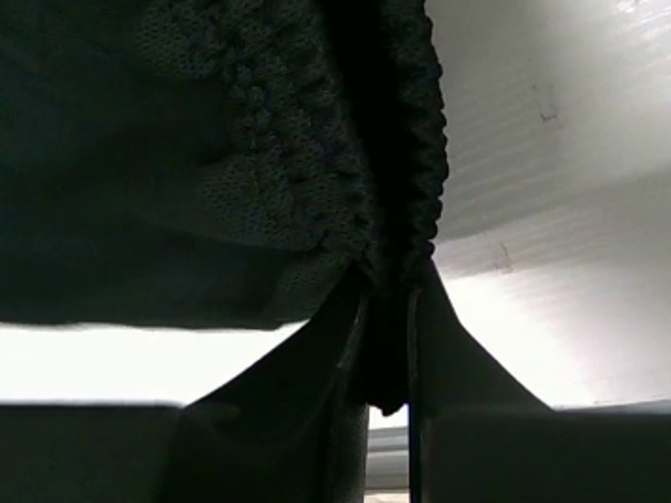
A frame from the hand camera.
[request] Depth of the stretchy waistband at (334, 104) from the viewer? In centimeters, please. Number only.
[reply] 15.4
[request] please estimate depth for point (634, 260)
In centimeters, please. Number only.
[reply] 17.6
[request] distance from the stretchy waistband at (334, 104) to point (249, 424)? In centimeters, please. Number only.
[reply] 9.4
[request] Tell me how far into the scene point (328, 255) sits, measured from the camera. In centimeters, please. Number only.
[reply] 18.9
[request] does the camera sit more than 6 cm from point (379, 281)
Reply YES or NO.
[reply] YES
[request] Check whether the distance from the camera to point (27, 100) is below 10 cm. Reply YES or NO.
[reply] NO
